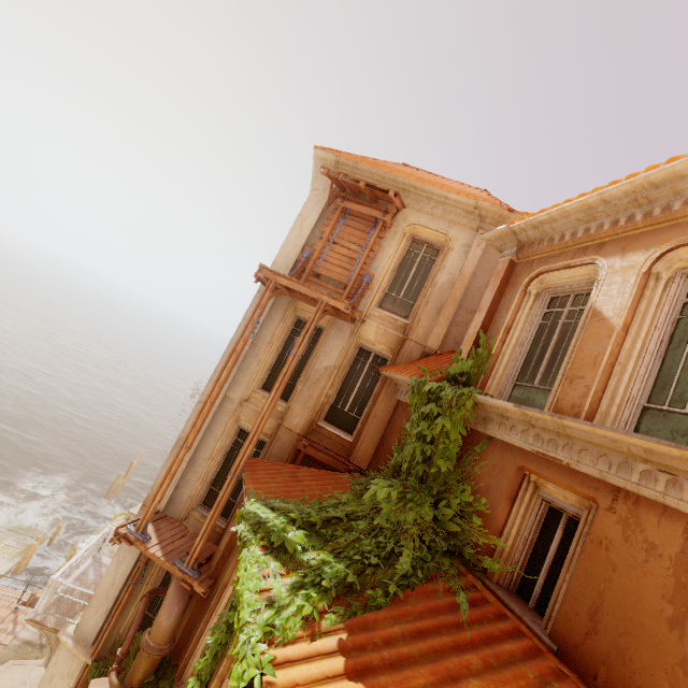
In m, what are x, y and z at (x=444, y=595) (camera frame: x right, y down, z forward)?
(1.40, 3.49, 4.78)

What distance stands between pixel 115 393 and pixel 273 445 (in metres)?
75.0

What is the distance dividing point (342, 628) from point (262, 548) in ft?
6.20

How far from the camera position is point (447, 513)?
19.6ft

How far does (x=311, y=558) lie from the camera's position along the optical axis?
5277 millimetres

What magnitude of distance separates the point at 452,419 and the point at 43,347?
324 feet

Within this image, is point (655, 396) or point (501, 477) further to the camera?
point (501, 477)

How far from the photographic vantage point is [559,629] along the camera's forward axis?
4027 millimetres

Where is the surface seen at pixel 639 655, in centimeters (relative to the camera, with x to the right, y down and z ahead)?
(290, 306, 338)

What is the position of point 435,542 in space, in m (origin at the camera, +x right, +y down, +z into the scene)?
(1.53, 3.31, 5.74)

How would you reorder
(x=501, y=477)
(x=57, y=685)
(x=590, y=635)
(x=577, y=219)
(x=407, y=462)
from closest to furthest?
(x=590, y=635) → (x=501, y=477) → (x=577, y=219) → (x=407, y=462) → (x=57, y=685)

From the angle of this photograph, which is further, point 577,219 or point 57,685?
point 57,685

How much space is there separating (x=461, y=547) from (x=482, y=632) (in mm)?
1491

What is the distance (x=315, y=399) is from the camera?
10.1m

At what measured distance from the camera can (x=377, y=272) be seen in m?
10.6

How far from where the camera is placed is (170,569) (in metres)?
8.22

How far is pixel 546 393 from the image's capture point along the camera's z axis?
605cm

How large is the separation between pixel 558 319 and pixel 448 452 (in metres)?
3.28

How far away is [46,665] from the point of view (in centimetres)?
963

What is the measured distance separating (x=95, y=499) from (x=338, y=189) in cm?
4077

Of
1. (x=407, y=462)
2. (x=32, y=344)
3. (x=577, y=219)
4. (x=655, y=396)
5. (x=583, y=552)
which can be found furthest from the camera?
(x=32, y=344)

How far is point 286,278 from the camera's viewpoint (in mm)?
9273

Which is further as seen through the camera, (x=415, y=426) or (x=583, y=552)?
(x=415, y=426)
